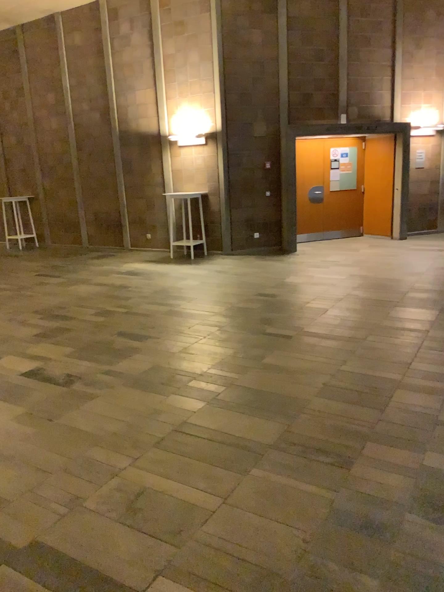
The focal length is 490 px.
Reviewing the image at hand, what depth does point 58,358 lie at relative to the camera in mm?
4238

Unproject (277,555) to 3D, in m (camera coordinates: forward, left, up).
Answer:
(1.97, -0.23, -1.06)

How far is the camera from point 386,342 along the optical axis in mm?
4211

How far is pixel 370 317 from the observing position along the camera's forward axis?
4.88 meters

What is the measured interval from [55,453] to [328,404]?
169 cm

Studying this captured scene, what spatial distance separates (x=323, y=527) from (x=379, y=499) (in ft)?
1.08

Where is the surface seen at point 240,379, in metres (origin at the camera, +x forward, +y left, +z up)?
(3.64, -0.14, -0.67)

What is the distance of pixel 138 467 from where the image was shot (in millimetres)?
2592

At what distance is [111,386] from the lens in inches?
142

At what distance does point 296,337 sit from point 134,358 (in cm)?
146

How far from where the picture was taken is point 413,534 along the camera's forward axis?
204cm

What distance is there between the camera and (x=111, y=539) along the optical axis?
6.87 ft

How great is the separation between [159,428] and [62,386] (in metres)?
1.06

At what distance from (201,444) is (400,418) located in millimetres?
1215

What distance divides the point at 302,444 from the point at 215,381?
40.2 inches

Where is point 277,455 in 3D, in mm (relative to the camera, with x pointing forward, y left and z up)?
(2646, -304, -895)

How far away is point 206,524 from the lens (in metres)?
2.15

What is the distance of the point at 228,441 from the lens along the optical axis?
2803 mm
